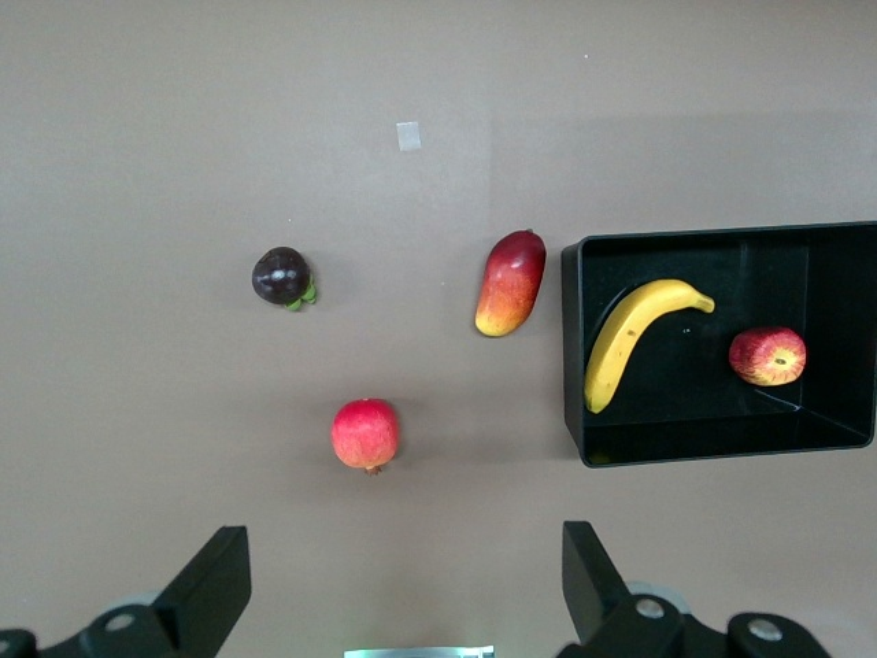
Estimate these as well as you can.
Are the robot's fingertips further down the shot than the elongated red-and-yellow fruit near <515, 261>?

yes

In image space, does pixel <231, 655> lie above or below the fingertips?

below

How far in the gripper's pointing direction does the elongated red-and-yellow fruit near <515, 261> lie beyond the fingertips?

about 41.5 centimetres

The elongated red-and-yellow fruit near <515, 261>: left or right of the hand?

right

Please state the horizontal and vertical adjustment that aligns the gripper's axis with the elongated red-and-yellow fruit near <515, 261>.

right by 8.8 centimetres / up by 10.5 centimetres

